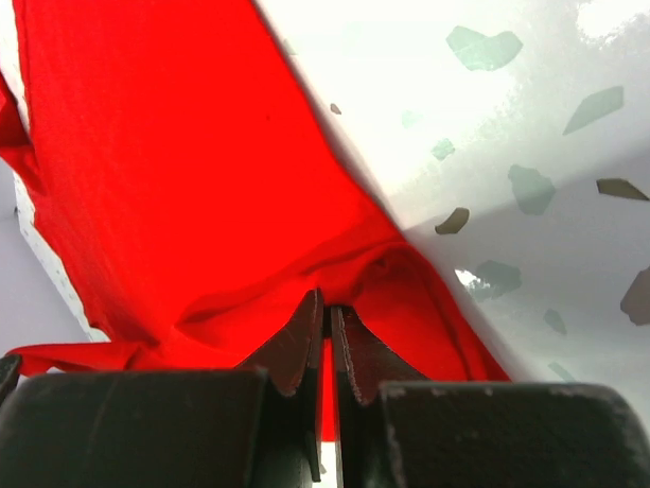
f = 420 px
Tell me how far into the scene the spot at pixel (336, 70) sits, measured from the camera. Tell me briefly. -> Estimated at 13 cm.
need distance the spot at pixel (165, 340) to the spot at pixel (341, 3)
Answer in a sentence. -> I get 35 cm.
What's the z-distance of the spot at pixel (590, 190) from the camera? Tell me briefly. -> Approximately 10 cm.
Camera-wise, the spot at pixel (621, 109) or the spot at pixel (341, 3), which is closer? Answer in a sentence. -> I'd say the spot at pixel (621, 109).
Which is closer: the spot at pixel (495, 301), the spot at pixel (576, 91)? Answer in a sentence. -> The spot at pixel (576, 91) is the nearer one.
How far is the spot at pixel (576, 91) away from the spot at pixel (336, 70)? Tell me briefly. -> About 7 cm apart.
